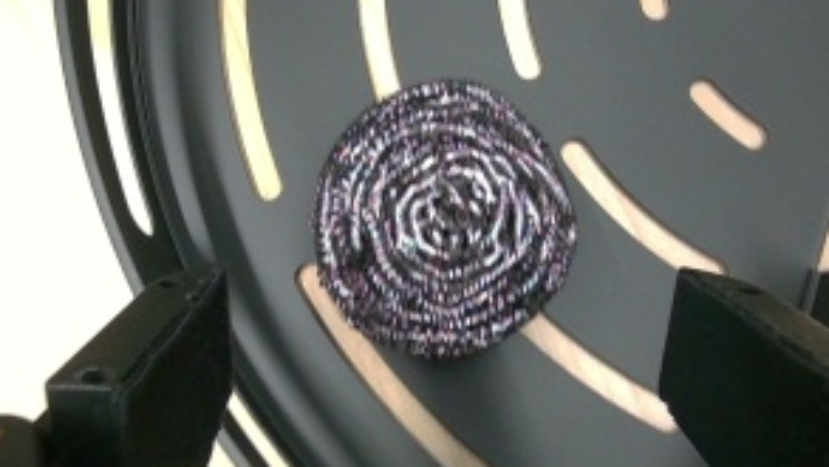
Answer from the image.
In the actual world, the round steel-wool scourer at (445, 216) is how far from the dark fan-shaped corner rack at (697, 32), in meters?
0.104 meters

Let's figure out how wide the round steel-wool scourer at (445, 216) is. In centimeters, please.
5.7 centimeters

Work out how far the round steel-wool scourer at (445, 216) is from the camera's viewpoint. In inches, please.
5.2 inches

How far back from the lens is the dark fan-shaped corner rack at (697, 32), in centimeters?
17.6 centimeters

